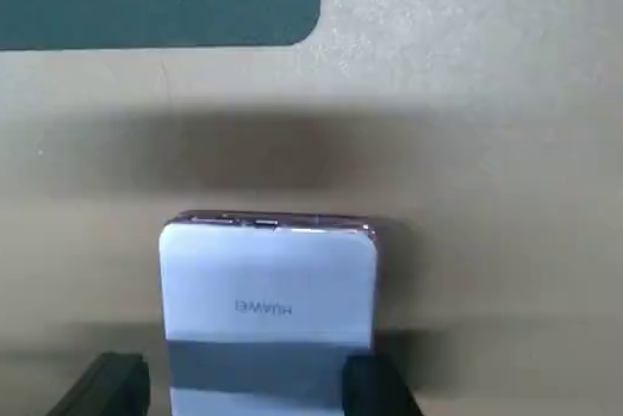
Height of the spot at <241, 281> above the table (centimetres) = 2
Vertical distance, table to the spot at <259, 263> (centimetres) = 2
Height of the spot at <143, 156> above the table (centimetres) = 0
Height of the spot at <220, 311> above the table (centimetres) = 2
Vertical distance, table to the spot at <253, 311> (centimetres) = 2
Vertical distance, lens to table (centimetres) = 16
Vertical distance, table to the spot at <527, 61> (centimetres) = 0
